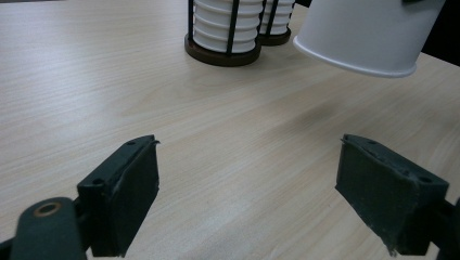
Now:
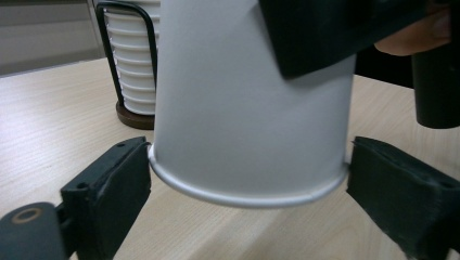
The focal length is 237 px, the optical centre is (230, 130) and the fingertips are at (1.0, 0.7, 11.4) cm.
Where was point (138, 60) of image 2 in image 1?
out of view
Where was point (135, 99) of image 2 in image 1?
[208, 34]
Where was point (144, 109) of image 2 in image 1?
[215, 46]
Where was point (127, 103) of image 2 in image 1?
[197, 38]
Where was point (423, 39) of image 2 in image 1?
out of view
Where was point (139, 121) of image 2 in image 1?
[209, 56]
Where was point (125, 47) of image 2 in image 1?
out of view
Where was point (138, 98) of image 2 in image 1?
[211, 33]
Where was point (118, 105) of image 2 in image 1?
[187, 39]
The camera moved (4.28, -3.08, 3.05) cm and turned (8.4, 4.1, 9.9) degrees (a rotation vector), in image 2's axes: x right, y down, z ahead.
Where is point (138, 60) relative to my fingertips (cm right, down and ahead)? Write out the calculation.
In image 1: out of view, so can't triangulate
Depth by eye ≈ 23.9 cm
Right of the camera = (x - centre x) · depth / focal length = (138 - 230) · 23.9 / 237 = -9.3 cm
Down from the camera = (y - centre y) · depth / focal length = (60 - 130) · 23.9 / 237 = -7.1 cm
From the fingertips = (right, down, depth) - fingertips = (-9.3, -7.1, 23.9) - (1.0, 0.7, 11.4) = (-10.3, -7.8, 12.5) cm
If I closed now, would that point be between the fingertips? no
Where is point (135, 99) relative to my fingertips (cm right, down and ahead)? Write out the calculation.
In image 1: (208, 34)
Lens distortion: small
With the camera's turn undone = (208, 34) rotated by (-8.4, -4.1, -9.9) degrees = (179, 78)
Parallax in x = 179 - 135 = 44 px
Pixels from centre = 179 - 230 = -51 px
Depth = (focal length · move right - pixels from centre · move ahead) / parallax = (237 · 4.28 - (-51) · 3.05) / 44 = (1014.36 - (-155.55)) / 44 = 1169.91 / 44 = 26.6 cm
Right of the camera = (x - centre x) · depth / focal length = (135 - 230) · 26.6 / 237 = -10.7 cm
Down from the camera = (y - centre y) · depth / focal length = (99 - 130) · 26.6 / 237 = -3.5 cm
From the fingertips = (right, down, depth) - fingertips = (-10.7, -3.5, 26.6) - (1.0, 0.7, 11.4) = (-11.7, -4.2, 15.2) cm
If I closed now, would that point be between the fingertips? no
